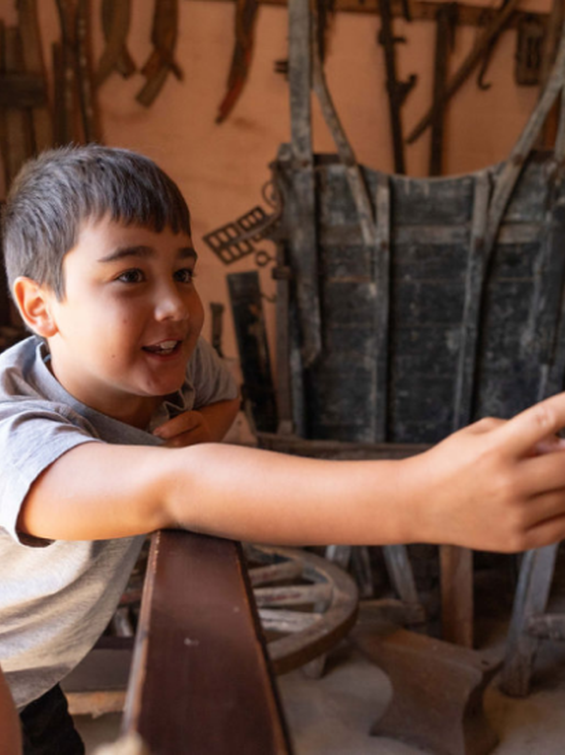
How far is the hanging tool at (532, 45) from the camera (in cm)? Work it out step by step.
Opposite edges: (533, 14), (524, 85)
Physical size across the view: about 37.2 cm
Apparent size = sqrt((533 - 524)^2 + (85 - 14)^2) = 72 px
Focal length: about 730 px
Distance = focal length * physical size / apparent size = 730 * 37.2 / 72 = 377.2 cm
